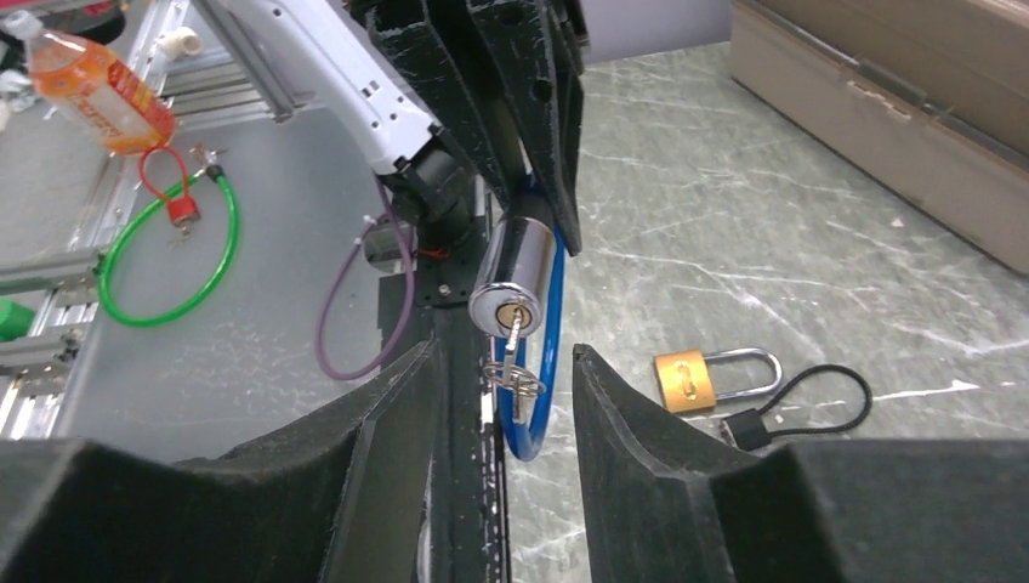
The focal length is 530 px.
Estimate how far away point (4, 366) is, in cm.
60.7
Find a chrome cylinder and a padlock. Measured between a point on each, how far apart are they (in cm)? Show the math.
Chrome cylinder: at (512, 282), depth ≈ 16.4 cm
Padlock: at (687, 389), depth ≈ 48.8 cm
Difference in the image plane ≈ 18.2 cm
Depth difference = 48.8 − 16.4 = 32.4 cm
Total distance = √(difference in the image plane² + depth difference²) = √(18.2² + 32.4²) = 37.2 cm
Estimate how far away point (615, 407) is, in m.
0.096
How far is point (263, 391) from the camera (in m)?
0.564
